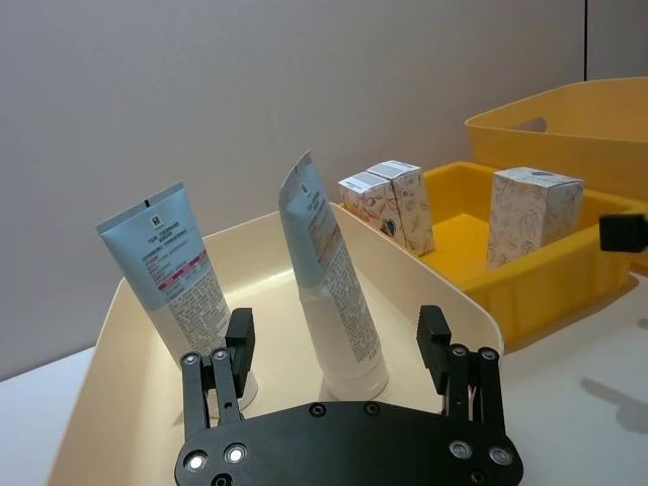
Prompt: Out of point x=270, y=385 and the tubes seen at x=173, y=269, which is closer in? Write "null" for anything that's not in the picture.
Response: tubes seen at x=173, y=269

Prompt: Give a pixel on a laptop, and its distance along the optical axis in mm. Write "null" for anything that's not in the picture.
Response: null

Prompt: Measure how far point x=203, y=440 and point x=411, y=293 are from each other. Answer in mm. Roughly is fine.
Response: 228

Prompt: How far from point x=158, y=466 is point x=209, y=96, in mm? Roughly is fine.
Response: 345

